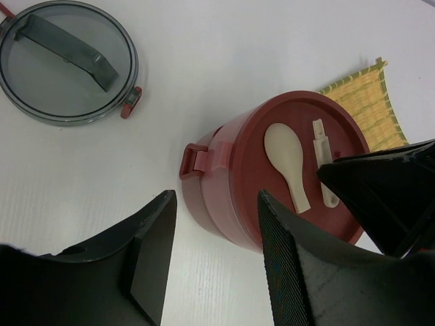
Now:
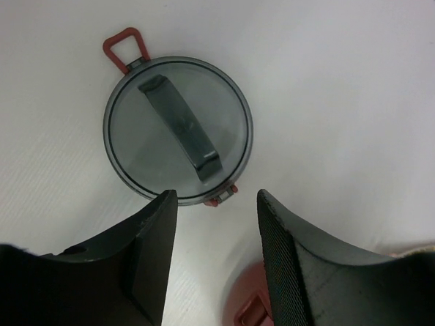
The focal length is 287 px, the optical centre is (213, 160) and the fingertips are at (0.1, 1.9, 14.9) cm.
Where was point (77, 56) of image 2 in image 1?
out of view
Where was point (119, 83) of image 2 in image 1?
out of view
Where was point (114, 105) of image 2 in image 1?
[1, 63]
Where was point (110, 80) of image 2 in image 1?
out of view
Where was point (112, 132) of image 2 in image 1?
[10, 85]
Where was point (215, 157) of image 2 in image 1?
[104, 59]
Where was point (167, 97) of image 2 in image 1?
[42, 27]
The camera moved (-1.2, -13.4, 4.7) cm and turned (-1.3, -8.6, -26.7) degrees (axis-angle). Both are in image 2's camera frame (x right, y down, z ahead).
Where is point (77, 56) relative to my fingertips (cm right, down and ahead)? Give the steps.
Same point in image 1: out of view, so can't triangulate
Depth by eye ≈ 26.9 cm
Right of the camera ≈ -12.8 cm
Down from the camera ≈ -9.9 cm
Offset = (right, down, depth) − fingertips = (-12.8, -9.9, 26.9) − (0.1, 1.9, 14.9) = (-12.9, -11.8, 12.0) cm
Between the fingers? no
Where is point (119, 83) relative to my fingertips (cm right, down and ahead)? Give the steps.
Same point in image 1: out of view, so can't triangulate
Depth by eye ≈ 27.0 cm
Right of the camera = (x − centre x) × depth ÷ focal length = (119 − 213) × 27.0 ÷ 287 = -8.8 cm
Down from the camera = (y − centre y) × depth ÷ focal length = (83 − 160) × 27.0 ÷ 287 = -7.2 cm
Offset = (right, down, depth) − fingertips = (-8.8, -7.2, 27.0) − (0.1, 1.9, 14.9) = (-8.9, -9.1, 12.1) cm
Between the fingers? no
